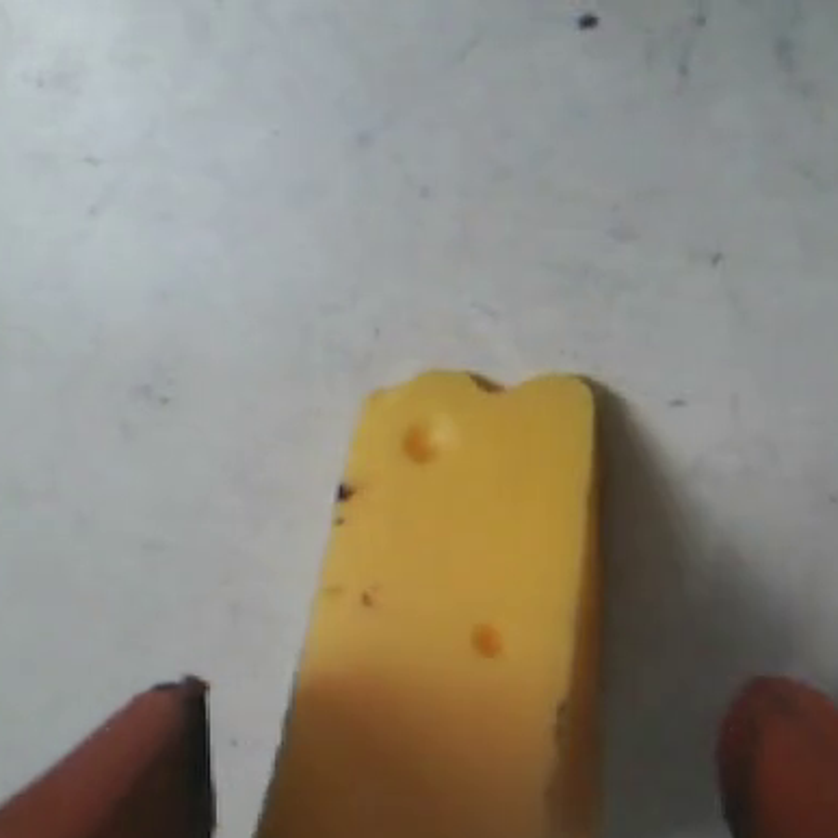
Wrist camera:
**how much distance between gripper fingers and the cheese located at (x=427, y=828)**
11 mm in a straight line.

